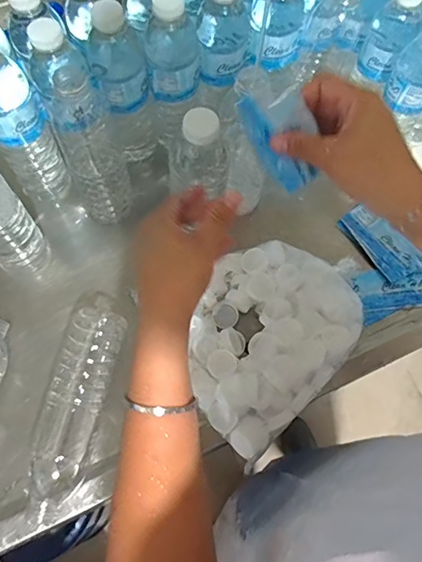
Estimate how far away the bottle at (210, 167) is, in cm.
46.2
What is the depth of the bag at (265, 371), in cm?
48.7
